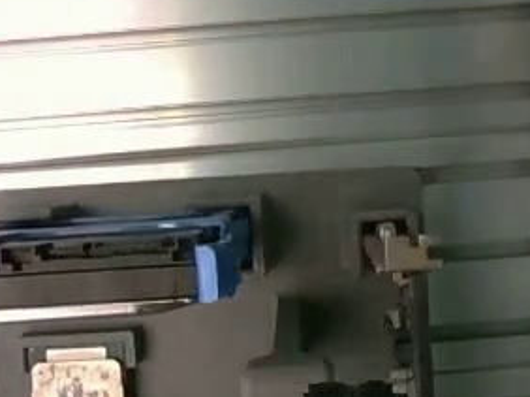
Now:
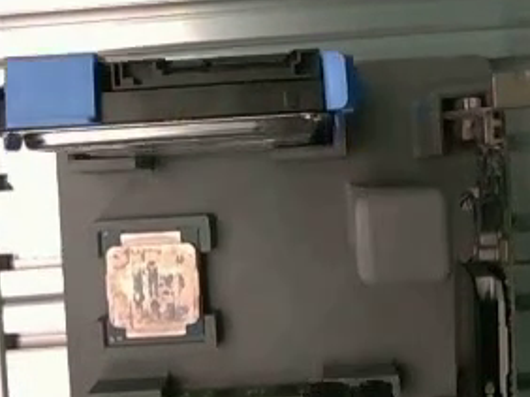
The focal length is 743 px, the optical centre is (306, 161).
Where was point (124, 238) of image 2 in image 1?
[50, 353]
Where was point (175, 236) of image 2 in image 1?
[100, 352]
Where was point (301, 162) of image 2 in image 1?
hidden
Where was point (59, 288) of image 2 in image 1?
out of view
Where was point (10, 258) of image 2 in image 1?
out of view
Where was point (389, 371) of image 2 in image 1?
out of view
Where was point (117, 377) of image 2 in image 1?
out of view
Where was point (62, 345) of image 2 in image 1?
out of view
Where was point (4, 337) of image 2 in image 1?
out of view
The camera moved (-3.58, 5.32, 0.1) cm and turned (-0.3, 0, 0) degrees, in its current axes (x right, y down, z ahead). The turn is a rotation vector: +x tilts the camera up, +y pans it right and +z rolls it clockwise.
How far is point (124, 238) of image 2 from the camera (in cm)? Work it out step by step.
Match in image 1: (50, 353)
Lens distortion: small
With the camera's turn undone = (50, 353) rotated by (0.3, 0, 0) degrees = (50, 349)
Disparity in y = 349 - 238 = 111 px
Pixels from centre = 349 - 161 = 188 px
Depth = (focal length · move down - pixels from centre · move ahead) / disparity = (743 · 5.32 - 188 · 0.1) / 111 = (3952.76 - 18.8) / 111 = 3933.96 / 111 = 35.4 cm
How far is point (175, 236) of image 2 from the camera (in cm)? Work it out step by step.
Match in image 1: (100, 352)
Lens distortion: small
With the camera's turn undone = (100, 352) rotated by (0.3, 0, 0) degrees = (100, 348)
Disparity in y = 348 - 236 = 112 px
Pixels from centre = 348 - 161 = 187 px
Depth = (focal length · move down - pixels from centre · move ahead) / disparity = (743 · 5.32 - 187 · 0.1) / 112 = (3952.76 - 18.7) / 112 = 3934.06 / 112 = 35.1 cm
